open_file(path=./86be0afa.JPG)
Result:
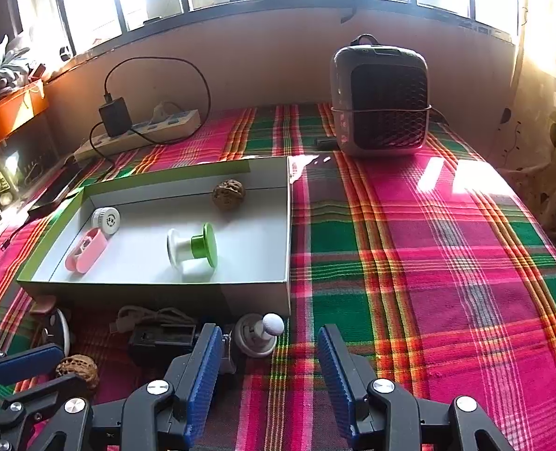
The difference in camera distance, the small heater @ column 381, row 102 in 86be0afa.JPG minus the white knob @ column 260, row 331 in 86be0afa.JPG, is 12.5 centimetres.
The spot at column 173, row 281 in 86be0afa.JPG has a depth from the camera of 20.3 centimetres.
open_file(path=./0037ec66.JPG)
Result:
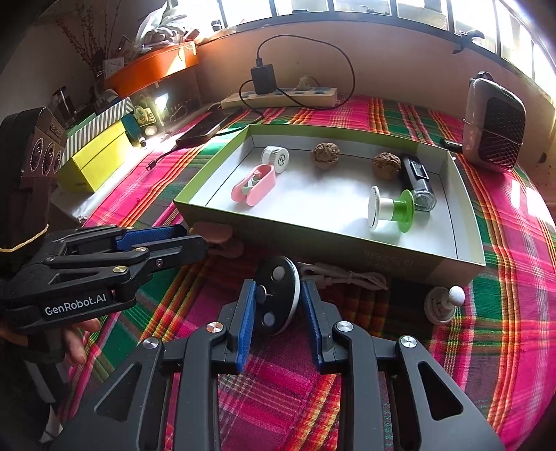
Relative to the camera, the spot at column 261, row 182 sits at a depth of 19.1 centimetres.
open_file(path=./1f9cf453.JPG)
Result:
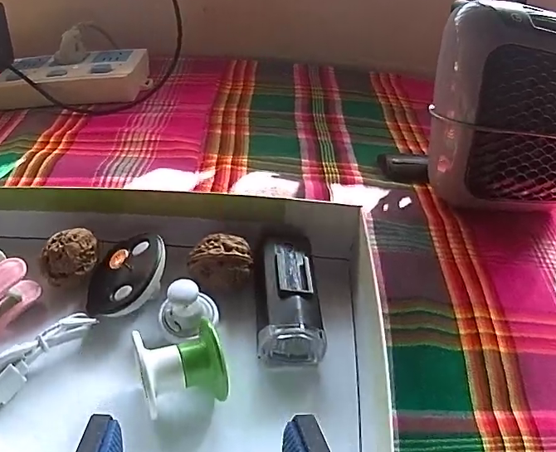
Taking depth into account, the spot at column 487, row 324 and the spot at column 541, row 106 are 13.2 centimetres apart.
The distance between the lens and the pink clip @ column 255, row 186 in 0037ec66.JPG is 18.7 centimetres.
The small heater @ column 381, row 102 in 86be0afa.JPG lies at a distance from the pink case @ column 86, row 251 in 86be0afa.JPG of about 32.6 centimetres.
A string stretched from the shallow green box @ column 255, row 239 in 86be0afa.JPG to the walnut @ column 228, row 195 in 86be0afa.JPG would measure 4.9 centimetres.
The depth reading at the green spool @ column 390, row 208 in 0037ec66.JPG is 13.8 centimetres.
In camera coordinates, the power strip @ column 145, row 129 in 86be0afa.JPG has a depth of 44.8 centimetres.
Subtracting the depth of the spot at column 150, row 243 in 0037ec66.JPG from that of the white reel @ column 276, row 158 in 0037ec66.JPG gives 9.0 centimetres.
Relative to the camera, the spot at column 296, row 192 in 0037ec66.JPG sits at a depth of 19.9 centimetres.
